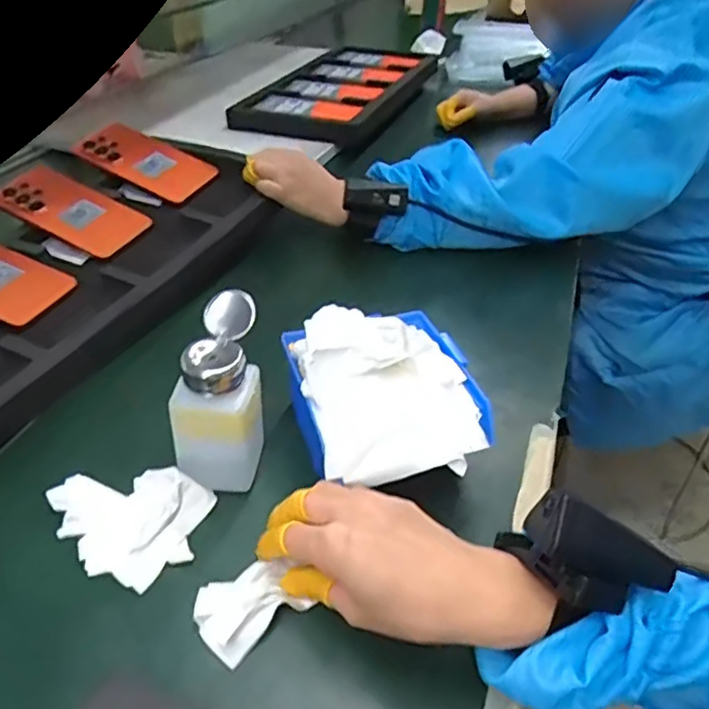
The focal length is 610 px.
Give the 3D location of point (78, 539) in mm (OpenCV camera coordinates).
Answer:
(-176, 118, 391)

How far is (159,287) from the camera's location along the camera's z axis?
542 mm

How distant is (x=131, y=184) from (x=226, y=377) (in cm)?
40.2

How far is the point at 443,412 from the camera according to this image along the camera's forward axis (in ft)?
1.39

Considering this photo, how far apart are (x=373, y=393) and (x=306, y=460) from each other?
73 mm

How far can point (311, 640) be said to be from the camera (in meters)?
0.35

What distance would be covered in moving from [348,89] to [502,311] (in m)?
0.51

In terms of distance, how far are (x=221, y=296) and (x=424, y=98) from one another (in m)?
0.96

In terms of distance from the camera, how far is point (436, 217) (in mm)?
665

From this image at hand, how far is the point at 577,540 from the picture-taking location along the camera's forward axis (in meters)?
0.29

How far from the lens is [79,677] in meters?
0.33

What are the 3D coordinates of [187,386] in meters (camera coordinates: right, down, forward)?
(-0.104, 0.020, 0.382)

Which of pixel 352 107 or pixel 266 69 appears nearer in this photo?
pixel 352 107

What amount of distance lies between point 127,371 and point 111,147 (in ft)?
1.14

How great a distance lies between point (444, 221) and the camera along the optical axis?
0.67 meters

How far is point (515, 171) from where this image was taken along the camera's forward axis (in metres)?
0.67

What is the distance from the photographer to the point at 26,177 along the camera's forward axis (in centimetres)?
66.3

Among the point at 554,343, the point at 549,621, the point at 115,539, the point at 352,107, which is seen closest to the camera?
the point at 549,621

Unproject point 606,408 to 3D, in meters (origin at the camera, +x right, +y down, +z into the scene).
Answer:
(0.414, 0.089, 1.005)

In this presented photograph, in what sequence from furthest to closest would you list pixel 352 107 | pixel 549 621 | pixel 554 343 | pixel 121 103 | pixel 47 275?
pixel 121 103 → pixel 352 107 → pixel 554 343 → pixel 47 275 → pixel 549 621

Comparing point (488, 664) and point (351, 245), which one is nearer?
point (488, 664)

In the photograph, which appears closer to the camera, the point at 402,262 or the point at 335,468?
the point at 335,468

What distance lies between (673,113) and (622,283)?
0.29 metres
